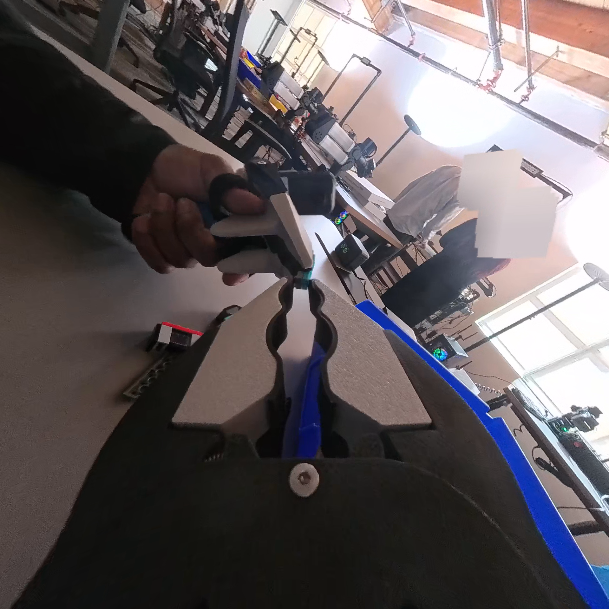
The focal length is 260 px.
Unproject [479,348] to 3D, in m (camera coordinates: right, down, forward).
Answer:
(2.238, 0.557, 3.263)

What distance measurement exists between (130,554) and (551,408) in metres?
4.116

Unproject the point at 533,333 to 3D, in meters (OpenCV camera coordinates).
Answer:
(2.729, 0.347, 3.051)

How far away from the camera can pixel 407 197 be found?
2.228m

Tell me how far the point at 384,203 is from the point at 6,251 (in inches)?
72.25

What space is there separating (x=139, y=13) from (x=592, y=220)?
20.466 ft

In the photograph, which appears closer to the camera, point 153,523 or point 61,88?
point 153,523

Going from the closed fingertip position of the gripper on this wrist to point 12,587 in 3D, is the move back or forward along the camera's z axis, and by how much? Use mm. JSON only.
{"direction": "back", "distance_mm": 51}

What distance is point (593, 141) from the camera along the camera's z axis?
2701 mm

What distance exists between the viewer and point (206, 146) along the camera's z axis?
0.530 m

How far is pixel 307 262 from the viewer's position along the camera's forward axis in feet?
0.505

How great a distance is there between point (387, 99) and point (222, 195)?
5.622 meters

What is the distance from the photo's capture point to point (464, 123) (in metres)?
3.643

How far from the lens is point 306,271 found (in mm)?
157

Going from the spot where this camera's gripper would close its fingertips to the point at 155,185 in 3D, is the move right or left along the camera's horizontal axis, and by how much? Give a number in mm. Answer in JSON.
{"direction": "left", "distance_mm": 121}

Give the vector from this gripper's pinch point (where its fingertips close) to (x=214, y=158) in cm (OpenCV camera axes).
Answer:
(-6.9, -9.9, 4.5)

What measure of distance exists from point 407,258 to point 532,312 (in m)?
1.609

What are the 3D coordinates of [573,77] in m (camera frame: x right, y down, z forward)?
(2.990, -2.521, 2.842)

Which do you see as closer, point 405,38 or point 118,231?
point 118,231

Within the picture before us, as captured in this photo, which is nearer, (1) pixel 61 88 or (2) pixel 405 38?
(1) pixel 61 88

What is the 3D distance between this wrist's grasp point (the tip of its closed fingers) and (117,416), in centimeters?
14.2

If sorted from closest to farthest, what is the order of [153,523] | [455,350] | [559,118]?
[153,523] < [455,350] < [559,118]

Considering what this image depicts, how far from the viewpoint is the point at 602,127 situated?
109.50 inches

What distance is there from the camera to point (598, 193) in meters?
2.763

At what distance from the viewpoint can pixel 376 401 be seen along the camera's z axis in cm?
7.0

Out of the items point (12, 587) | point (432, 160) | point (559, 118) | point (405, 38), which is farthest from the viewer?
point (405, 38)

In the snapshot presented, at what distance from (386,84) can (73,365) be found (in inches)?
233.60
